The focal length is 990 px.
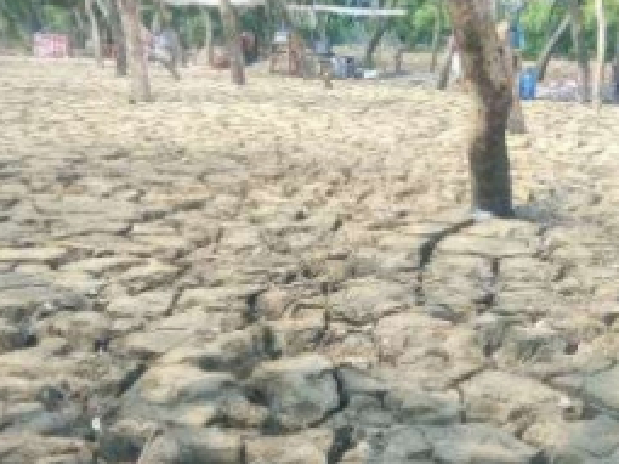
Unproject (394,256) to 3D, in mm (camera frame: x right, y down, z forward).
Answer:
(398, 111, 4590)

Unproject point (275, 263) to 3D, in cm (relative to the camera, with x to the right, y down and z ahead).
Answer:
(-14, 14, 446)

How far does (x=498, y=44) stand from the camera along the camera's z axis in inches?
200

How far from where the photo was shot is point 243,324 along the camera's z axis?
364cm

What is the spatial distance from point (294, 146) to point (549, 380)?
561cm

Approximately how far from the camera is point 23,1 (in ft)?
148

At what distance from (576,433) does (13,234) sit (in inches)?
125

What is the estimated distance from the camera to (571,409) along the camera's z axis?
2872mm

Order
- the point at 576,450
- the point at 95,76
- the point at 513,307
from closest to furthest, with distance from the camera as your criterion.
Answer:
the point at 576,450 → the point at 513,307 → the point at 95,76

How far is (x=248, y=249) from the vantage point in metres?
4.74

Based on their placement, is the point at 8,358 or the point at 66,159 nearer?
the point at 8,358

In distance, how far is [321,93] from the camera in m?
16.3

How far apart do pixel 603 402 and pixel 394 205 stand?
9.84 feet

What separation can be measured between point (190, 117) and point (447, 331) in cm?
791

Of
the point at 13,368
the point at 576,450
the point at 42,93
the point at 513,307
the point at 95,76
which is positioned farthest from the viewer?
the point at 95,76

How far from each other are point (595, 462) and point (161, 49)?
24.5 metres

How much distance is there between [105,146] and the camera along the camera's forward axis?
328 inches

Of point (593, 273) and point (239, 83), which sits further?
point (239, 83)

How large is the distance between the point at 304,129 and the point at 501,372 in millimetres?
7008

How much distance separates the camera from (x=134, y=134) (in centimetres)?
927

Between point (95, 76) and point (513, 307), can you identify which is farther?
point (95, 76)

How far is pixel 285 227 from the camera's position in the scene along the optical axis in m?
5.21

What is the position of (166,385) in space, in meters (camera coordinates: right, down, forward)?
(-0.41, 0.45, 3.07)
